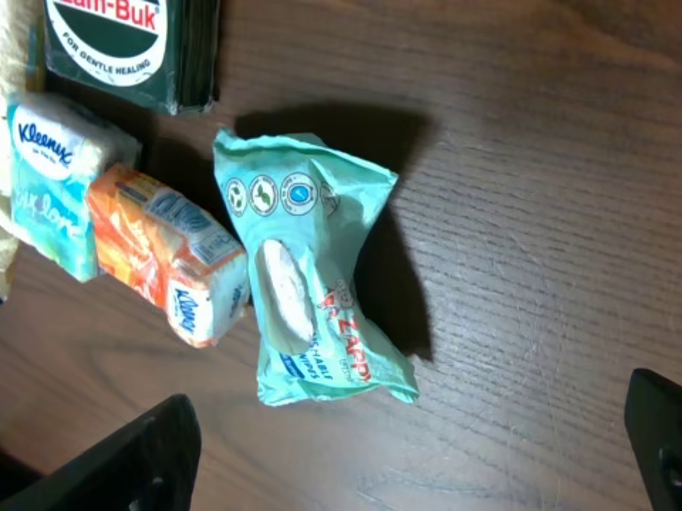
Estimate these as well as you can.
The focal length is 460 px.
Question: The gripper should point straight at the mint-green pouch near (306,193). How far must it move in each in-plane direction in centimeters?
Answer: 3.1 cm to the left, then 2.5 cm up

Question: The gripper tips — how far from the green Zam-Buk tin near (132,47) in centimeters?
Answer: Roughly 16.3 cm

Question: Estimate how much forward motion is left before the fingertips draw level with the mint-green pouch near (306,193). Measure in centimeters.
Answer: Roughly 7.7 cm

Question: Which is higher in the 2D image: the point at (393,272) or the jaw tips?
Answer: The point at (393,272)

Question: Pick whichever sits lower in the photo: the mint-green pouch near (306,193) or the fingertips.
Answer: The fingertips

